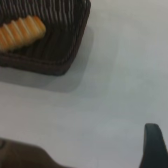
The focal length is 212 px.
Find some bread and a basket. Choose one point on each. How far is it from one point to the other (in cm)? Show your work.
Bread: pixel (21, 31), depth ≈ 47.5 cm
Basket: pixel (52, 52), depth ≈ 50.3 cm
Difference in the image plane ≈ 7.4 cm
Depth difference = 50.3 - 47.5 = 2.8 cm
Straight-line distance = sqrt(difference in the image plane^2 + depth difference^2) = sqrt(7.4^2 + 2.8^2) = 7.9 cm
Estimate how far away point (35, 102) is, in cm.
45.2
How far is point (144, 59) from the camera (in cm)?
52.0
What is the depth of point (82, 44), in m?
0.531
